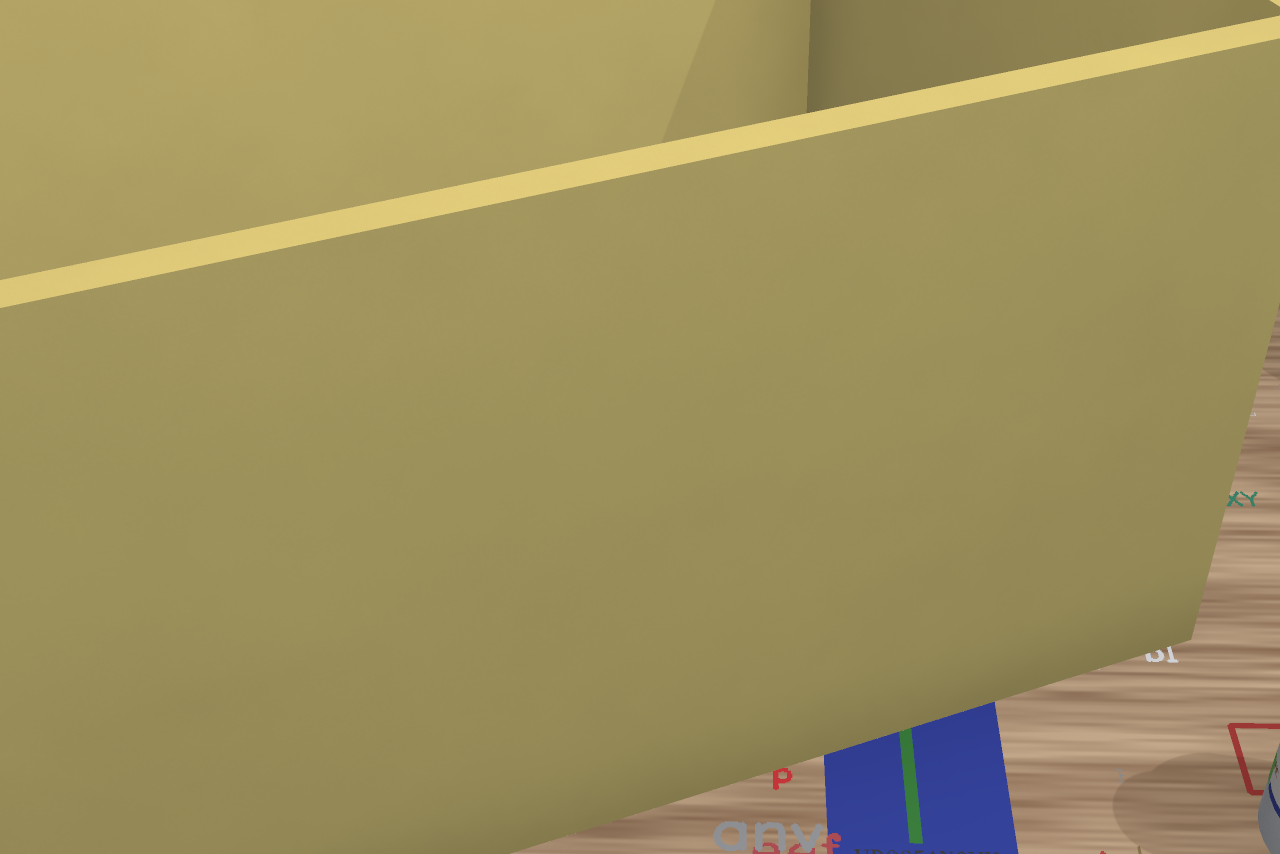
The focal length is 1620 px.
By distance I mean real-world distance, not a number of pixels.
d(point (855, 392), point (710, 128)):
31 centimeters
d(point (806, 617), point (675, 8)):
30 centimeters
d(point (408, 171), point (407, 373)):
32 centimeters
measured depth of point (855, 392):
42 centimeters
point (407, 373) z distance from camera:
36 centimeters
